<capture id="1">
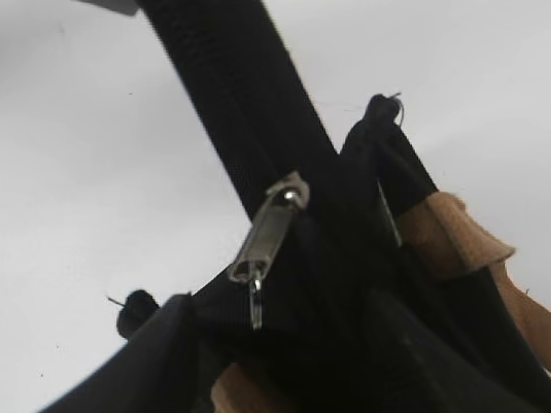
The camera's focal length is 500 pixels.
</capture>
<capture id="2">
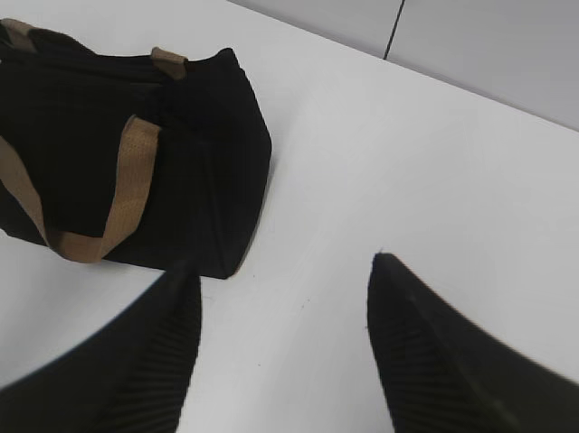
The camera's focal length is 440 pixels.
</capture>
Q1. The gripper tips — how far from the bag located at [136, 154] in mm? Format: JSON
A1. {"value_mm": 226}

